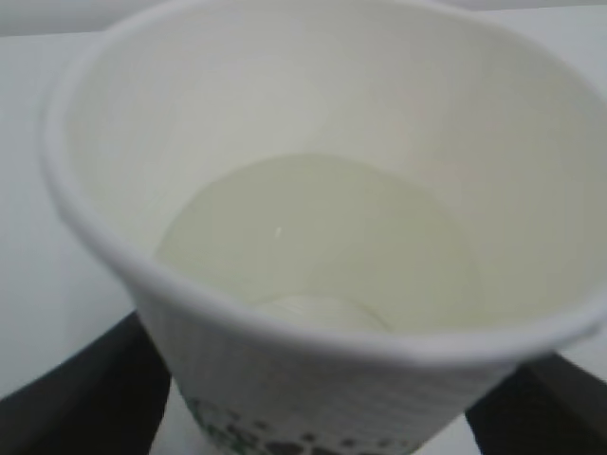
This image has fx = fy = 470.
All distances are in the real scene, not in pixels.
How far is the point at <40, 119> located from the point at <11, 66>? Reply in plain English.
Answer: The point at <40, 119> and the point at <11, 66> sit about 5.9 centimeters from each other.
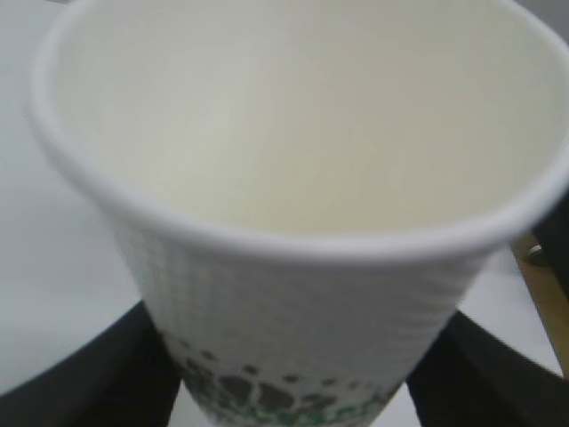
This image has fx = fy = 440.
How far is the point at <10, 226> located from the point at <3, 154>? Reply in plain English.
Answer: The point at <10, 226> and the point at <3, 154> sit about 7.6 centimeters from each other.
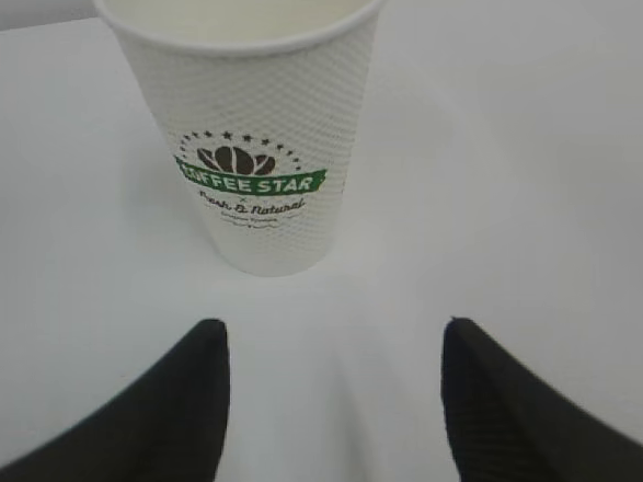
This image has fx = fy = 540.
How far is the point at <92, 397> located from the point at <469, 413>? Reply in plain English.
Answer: The point at <92, 397> and the point at <469, 413> sit about 15.6 centimeters from each other.
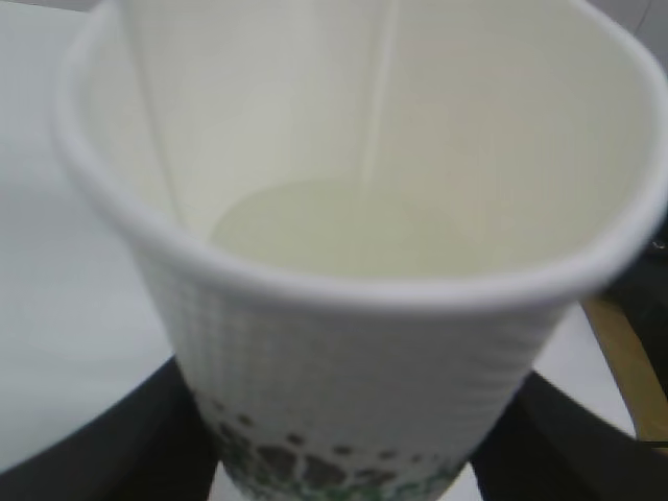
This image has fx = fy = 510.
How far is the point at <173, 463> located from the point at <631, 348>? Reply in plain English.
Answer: The point at <173, 463> and the point at <631, 348> sit about 23.8 centimeters from each other.
